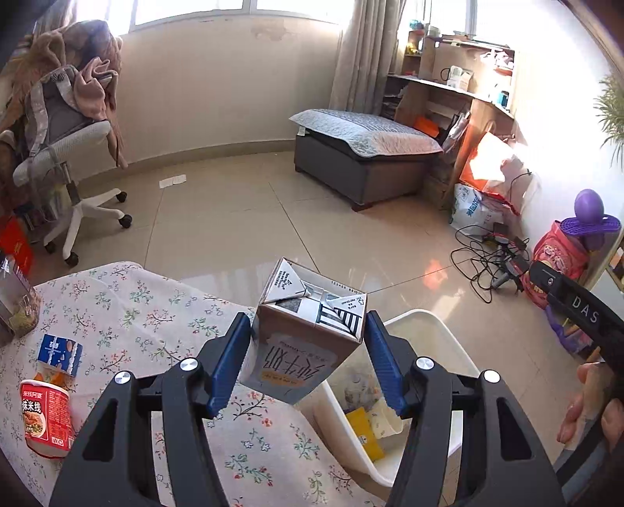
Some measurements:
Ranking the floral tablecloth at x=136, y=311 and the surface at x=329, y=270 by depth, the farther comes out as the surface at x=329, y=270.
In camera coordinates, the brown milk carton at x=304, y=336 has a depth of 3.9 in.
Between the grey ottoman at x=362, y=156 and the white trash bin at x=433, y=323, the one closer to the camera is the white trash bin.
The distance between the lens and the surface at x=269, y=458 is 7.0 in.
The distance from the camera to the surface at x=337, y=207 is 42.5 in.
The depth of the surface at x=377, y=199 is 42.6 in.
A string stretched from the floral tablecloth at x=136, y=311 to the brown milk carton at x=304, y=336 would measure 13.9 in.
Relative to the camera, the surface at x=317, y=436 sits at a depth of 9.4 in.
